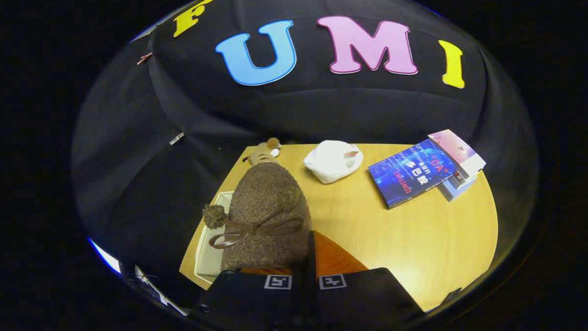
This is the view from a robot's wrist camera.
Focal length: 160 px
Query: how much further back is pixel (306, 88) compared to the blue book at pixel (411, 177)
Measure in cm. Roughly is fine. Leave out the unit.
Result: 19
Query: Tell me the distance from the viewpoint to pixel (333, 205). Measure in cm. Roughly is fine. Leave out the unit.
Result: 45
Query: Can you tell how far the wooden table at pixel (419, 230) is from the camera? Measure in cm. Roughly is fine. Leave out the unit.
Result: 30
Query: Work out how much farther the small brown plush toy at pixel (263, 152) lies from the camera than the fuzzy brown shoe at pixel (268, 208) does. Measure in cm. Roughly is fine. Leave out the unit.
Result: 51
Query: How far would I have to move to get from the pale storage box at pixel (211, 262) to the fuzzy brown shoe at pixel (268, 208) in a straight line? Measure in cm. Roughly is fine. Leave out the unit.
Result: 35
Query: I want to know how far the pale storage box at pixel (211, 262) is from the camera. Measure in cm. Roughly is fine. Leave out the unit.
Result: 29
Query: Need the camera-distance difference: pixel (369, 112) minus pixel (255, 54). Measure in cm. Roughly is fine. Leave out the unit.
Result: 11
